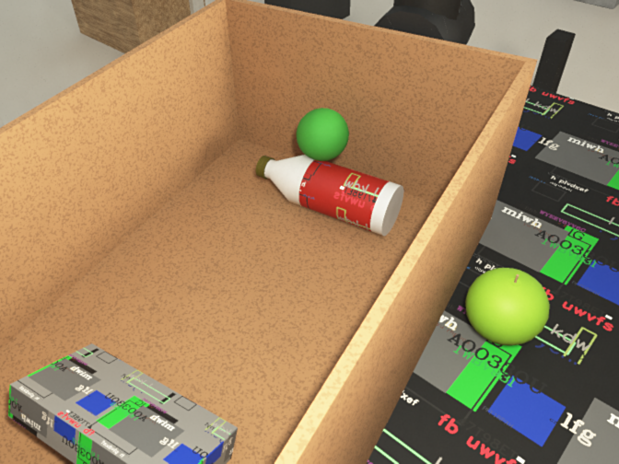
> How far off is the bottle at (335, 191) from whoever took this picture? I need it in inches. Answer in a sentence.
The bottle at (335, 191) appears at a camera distance of 27.6 inches.
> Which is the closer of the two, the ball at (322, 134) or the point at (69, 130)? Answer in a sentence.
Of the point at (69, 130) and the ball at (322, 134), the one nearer the lens is the point at (69, 130).
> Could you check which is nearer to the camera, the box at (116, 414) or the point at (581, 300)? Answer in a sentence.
In the depth comparison of the box at (116, 414) and the point at (581, 300), the closer one is the box at (116, 414).
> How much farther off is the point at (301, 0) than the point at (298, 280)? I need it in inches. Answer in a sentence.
Along the optical axis, the point at (301, 0) is offset behind the point at (298, 280) by 78.8 inches.
